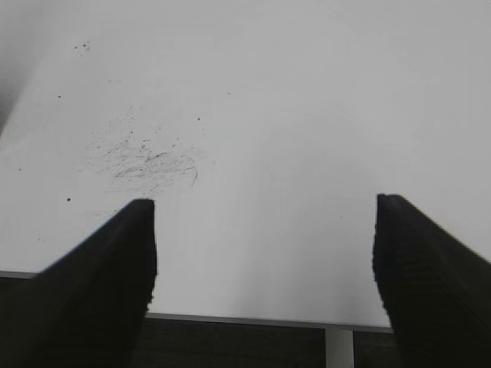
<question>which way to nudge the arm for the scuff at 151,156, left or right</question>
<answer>Looks like left.</answer>
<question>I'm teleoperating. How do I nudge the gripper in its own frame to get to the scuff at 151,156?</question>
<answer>Go 103 mm left, 107 mm down and 263 mm forward.</answer>
